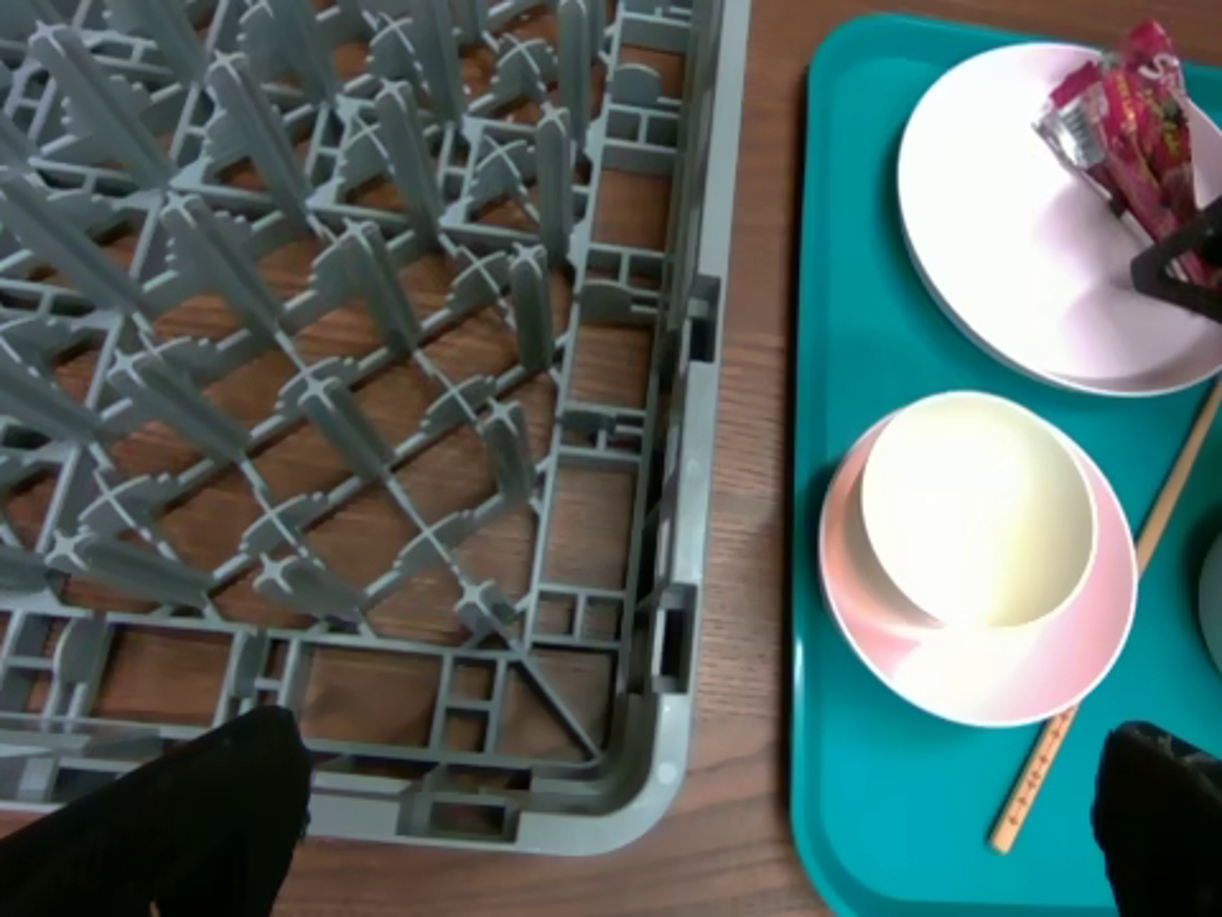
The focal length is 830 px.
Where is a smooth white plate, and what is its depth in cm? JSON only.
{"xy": [1022, 245], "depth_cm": 38.6}
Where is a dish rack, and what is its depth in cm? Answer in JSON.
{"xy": [276, 449], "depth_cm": 31.2}
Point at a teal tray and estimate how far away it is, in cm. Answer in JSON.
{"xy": [902, 778], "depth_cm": 31.5}
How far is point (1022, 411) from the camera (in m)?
0.266
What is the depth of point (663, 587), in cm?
22.9
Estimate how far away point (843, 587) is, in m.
0.279
